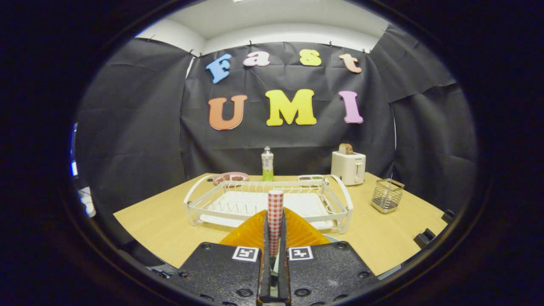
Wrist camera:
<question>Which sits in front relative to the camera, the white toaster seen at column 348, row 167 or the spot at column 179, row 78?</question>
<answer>The white toaster seen at column 348, row 167.</answer>
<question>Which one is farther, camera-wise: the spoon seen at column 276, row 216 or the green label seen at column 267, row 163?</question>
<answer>The green label.</answer>
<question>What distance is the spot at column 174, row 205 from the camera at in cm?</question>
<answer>About 37.2 cm.</answer>
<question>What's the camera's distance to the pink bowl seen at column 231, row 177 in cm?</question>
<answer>About 79.0 cm.</answer>
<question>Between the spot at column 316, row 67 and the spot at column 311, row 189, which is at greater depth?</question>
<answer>The spot at column 316, row 67.</answer>
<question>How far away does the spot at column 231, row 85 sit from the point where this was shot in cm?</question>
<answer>About 89.8 cm.</answer>
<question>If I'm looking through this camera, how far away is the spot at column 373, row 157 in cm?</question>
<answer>About 87.4 cm.</answer>
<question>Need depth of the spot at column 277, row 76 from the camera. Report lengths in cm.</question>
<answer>About 88.0 cm.</answer>
